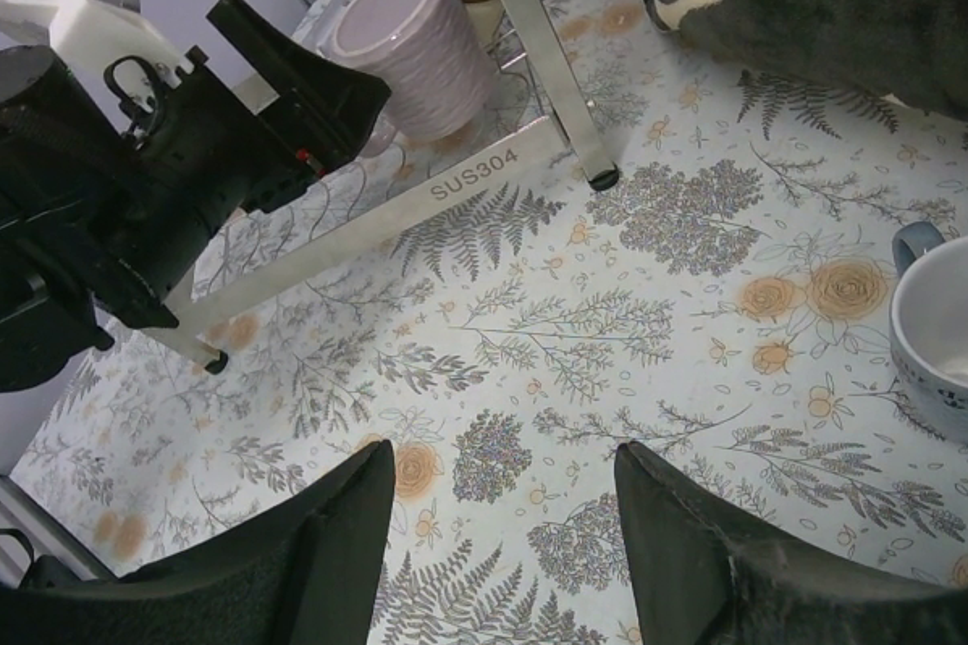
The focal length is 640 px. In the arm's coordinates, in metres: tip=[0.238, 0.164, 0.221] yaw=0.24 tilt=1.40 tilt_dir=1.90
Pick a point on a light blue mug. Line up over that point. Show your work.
Light blue mug: at (957, 296)
Where the gripper would land: (704, 596)
Gap right in the image ≈ 0.133 m
Gap up in the image ≈ 0.101 m
Image right, in the arm's axes = (cos(yaw), sin(yaw)) = (cos(0.24), sin(0.24)) = (0.971, 0.238)
Image up, in the arm's axes = (-sin(yaw), cos(yaw)) = (-0.238, 0.971)
Move = gap right * image right + gap up * image up = 0.133 * (0.971, 0.238) + 0.101 * (-0.238, 0.971) = (0.105, 0.130) m
New position = tip + move = (0.238, 0.164) + (0.105, 0.130) = (0.343, 0.294) m
Length of the move = sqrt(0.105^2 + 0.130^2) = 0.167 m
Lined up before the move (within 0.02 m)? 0.167 >= 0.02, so no
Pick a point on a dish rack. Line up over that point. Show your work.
Dish rack: at (561, 126)
Where the gripper would land: (704, 596)
Gap right in the image ≈ -0.037 m
Gap up in the image ≈ 0.288 m
Image right, in the arm's axes = (cos(yaw), sin(yaw)) = (cos(0.24), sin(0.24)) = (0.971, 0.238)
Image up, in the arm's axes = (-sin(yaw), cos(yaw)) = (-0.238, 0.971)
Move = gap right * image right + gap up * image up = -0.037 * (0.971, 0.238) + 0.288 * (-0.238, 0.971) = (-0.104, 0.271) m
New position = tip + move = (0.238, 0.164) + (-0.104, 0.271) = (0.134, 0.435) m
Length of the move = sqrt((-0.104)^2 + 0.271^2) = 0.290 m
Lined up before the move (within 0.02 m)? 0.290 >= 0.02, so no
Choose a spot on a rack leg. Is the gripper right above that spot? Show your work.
Rack leg: at (597, 159)
Where the gripper would land: (704, 596)
Gap right in the image ≈ -0.026 m
Gap up in the image ≈ 0.292 m
Image right, in the arm's axes = (cos(yaw), sin(yaw)) = (cos(0.24), sin(0.24)) = (0.971, 0.238)
Image up, in the arm's axes = (-sin(yaw), cos(yaw)) = (-0.238, 0.971)
Move = gap right * image right + gap up * image up = -0.026 * (0.971, 0.238) + 0.292 * (-0.238, 0.971) = (-0.095, 0.277) m
New position = tip + move = (0.238, 0.164) + (-0.095, 0.277) = (0.143, 0.441) m
Length of the move = sqrt((-0.095)^2 + 0.277^2) = 0.293 m
Lined up (within 0.02 m)? 0.293 >= 0.02, so no
